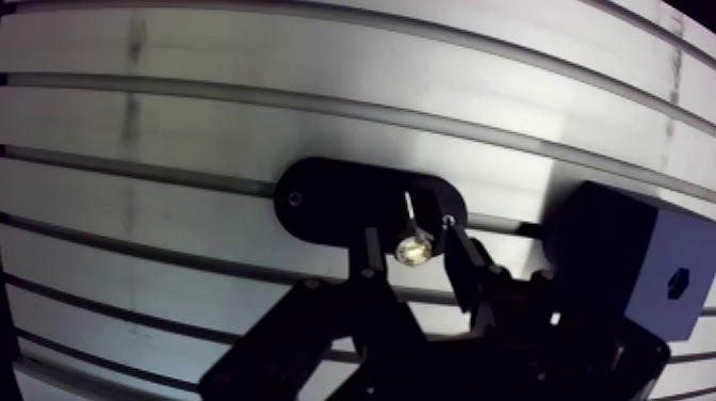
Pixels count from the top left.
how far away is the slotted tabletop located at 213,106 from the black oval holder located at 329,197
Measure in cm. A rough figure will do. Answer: 8 centimetres
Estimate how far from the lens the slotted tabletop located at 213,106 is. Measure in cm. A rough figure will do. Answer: 21 centimetres
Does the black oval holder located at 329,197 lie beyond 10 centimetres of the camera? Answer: yes
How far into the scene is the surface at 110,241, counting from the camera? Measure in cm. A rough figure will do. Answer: 23 centimetres
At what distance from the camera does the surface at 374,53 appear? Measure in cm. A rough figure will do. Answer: 20 centimetres
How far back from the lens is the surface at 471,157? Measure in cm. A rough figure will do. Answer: 22 centimetres
